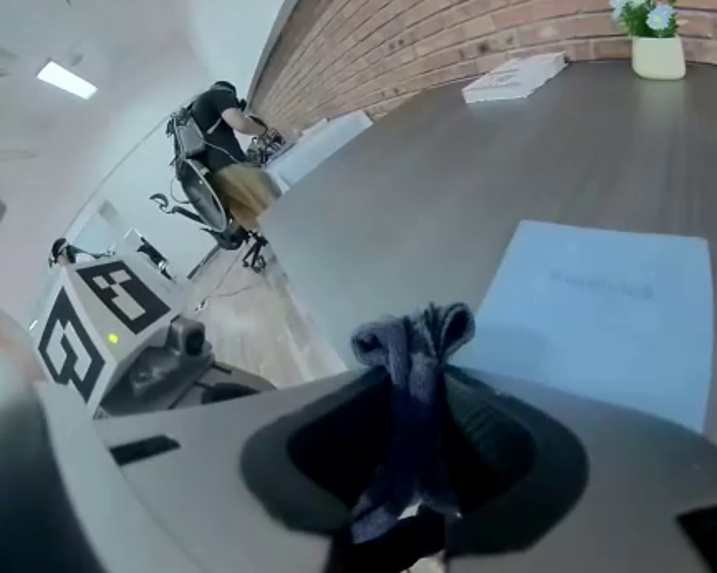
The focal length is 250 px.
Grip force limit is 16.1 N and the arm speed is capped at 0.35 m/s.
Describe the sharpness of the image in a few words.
Somewhat soft and blurry
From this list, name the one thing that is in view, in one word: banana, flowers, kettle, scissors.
Flowers
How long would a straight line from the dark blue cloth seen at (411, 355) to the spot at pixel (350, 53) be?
approximately 54in
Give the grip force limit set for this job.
16.1 N
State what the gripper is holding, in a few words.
A dark blue knitted fabric item
